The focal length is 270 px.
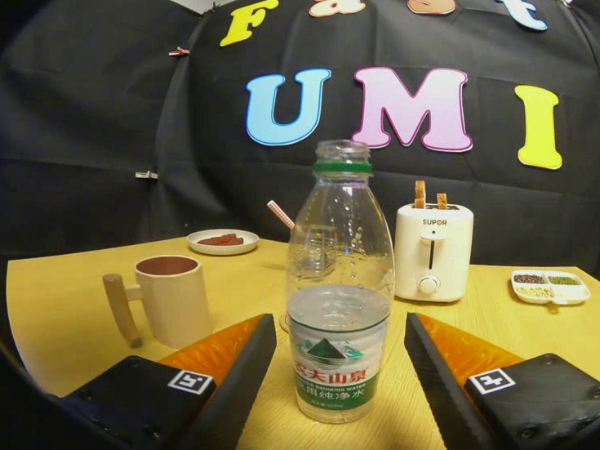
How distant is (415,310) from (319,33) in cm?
100.6

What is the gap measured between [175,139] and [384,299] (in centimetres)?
118.9

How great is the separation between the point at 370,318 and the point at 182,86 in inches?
53.03

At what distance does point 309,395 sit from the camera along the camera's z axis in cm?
14.8

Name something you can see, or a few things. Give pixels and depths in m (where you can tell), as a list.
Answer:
- yellow wooden table [60,321]
- clear plastic bottle [339,287]
- striped straw [281,214]
- beige cup [173,298]: 0.247 m
- small plate [224,241]
- white toaster [433,251]: 0.348 m

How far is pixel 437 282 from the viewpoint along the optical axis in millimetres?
355

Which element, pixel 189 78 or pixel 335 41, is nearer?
pixel 335 41

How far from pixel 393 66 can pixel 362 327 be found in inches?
32.29

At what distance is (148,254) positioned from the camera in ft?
1.914

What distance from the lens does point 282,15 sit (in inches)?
30.96

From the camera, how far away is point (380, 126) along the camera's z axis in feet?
2.192

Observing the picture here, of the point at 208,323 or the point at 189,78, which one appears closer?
the point at 208,323

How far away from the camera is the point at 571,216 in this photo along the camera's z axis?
455 millimetres

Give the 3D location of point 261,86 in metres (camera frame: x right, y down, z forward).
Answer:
(-0.157, -0.554, 0.830)

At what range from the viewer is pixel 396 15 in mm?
596

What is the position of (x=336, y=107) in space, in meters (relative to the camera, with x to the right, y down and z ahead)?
(0.099, -0.400, 0.719)

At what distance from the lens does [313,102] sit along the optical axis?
750 mm

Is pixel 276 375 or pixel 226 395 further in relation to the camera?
pixel 276 375
